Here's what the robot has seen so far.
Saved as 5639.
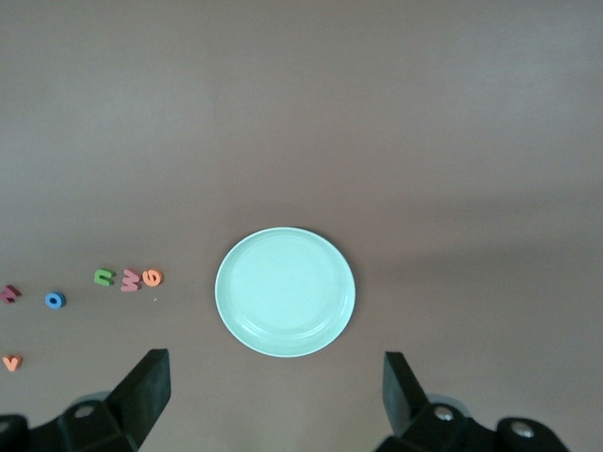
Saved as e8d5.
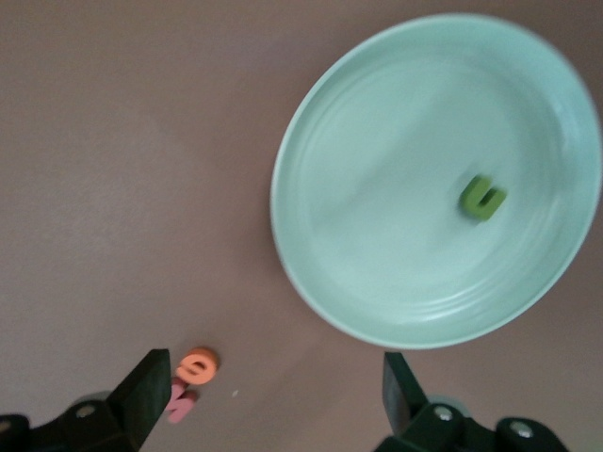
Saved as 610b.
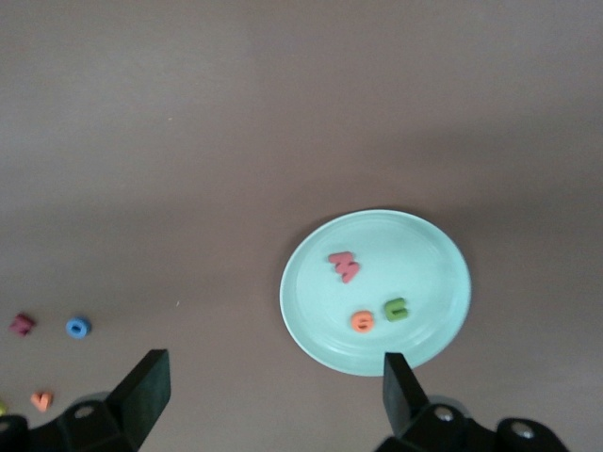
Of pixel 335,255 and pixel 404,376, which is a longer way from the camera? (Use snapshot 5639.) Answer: pixel 335,255
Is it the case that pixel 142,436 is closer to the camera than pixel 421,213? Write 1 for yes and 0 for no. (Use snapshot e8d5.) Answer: 1
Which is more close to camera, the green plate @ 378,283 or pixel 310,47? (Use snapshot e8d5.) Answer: pixel 310,47
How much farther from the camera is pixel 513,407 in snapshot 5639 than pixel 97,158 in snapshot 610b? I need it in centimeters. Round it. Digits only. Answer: 20
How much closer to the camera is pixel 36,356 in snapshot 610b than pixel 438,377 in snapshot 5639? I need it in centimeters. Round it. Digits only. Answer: 10
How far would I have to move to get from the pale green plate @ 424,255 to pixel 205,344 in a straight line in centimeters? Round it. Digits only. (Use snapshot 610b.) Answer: 28
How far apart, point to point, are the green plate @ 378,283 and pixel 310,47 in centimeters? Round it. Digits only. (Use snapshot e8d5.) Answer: 16
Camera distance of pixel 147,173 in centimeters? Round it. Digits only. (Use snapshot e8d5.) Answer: 23
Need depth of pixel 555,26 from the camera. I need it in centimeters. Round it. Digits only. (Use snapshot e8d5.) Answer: 21
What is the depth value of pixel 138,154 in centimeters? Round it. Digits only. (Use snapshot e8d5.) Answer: 22
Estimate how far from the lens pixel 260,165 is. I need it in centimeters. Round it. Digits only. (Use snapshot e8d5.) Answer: 23
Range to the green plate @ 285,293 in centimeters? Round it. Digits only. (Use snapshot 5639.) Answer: 54
